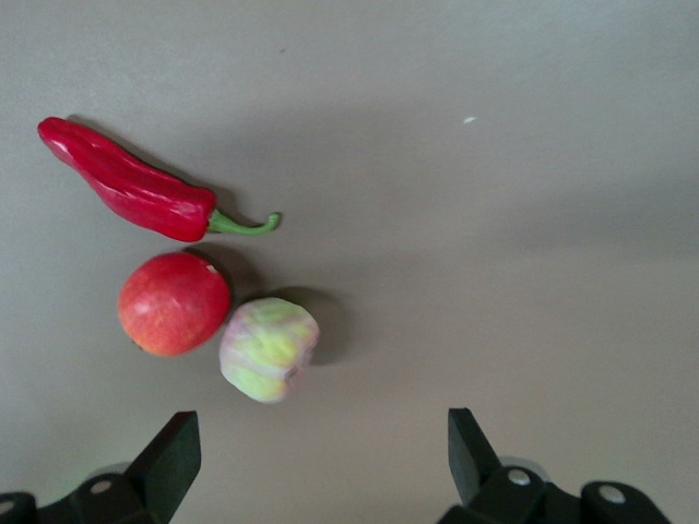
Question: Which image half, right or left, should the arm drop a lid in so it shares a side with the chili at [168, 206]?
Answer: left

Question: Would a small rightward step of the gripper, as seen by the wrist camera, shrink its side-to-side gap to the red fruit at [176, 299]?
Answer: no

